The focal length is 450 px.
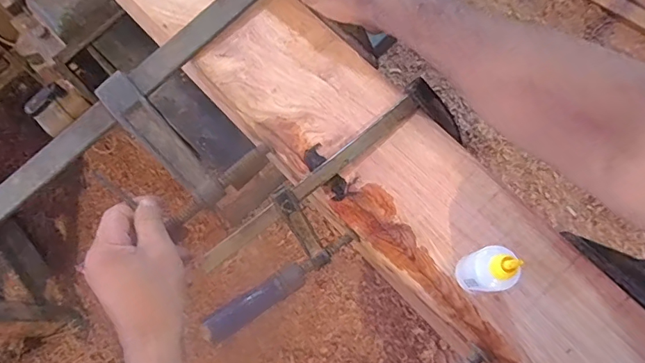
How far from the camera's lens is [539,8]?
5.652 feet

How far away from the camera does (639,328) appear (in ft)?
1.184

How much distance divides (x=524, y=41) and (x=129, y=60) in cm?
62.1

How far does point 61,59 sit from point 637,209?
736 millimetres

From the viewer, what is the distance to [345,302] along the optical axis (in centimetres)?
136.2

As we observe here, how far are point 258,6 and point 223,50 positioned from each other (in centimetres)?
5.6

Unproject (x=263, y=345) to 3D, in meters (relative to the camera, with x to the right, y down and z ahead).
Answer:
(-0.179, 0.493, 1.312)

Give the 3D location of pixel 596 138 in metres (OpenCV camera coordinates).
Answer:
(0.189, -0.029, 0.322)

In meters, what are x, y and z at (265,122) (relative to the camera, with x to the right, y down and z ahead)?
(-0.054, -0.055, 0.418)

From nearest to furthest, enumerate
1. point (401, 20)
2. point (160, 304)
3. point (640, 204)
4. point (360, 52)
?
point (640, 204)
point (160, 304)
point (401, 20)
point (360, 52)

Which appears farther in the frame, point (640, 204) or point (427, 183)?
point (427, 183)

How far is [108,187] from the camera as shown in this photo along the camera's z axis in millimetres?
1421

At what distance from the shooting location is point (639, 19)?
1.661 metres

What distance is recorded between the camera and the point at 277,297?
14.43 inches

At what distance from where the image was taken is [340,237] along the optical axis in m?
0.394

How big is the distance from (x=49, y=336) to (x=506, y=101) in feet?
4.352

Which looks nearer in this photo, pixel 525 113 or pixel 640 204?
pixel 640 204

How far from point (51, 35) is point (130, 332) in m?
0.529

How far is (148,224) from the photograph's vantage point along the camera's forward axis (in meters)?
0.379

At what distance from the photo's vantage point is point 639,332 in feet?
1.181

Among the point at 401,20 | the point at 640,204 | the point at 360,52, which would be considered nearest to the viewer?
the point at 640,204

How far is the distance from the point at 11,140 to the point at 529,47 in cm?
166.4
